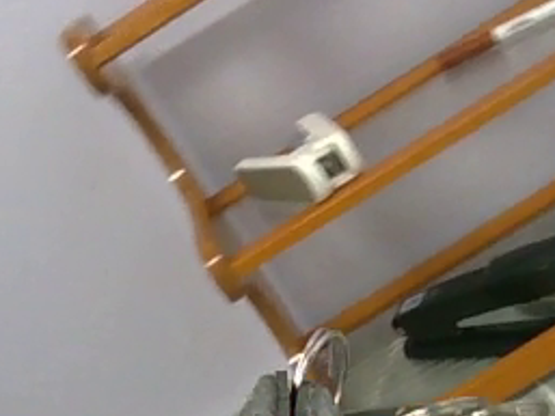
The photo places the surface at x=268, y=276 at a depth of 26.3 inches.
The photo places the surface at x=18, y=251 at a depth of 24.5 inches.
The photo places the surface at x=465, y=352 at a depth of 21.8 inches.
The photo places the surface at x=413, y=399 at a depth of 21.8 inches.
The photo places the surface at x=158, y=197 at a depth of 24.7 inches.
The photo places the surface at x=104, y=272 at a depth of 25.1 inches.
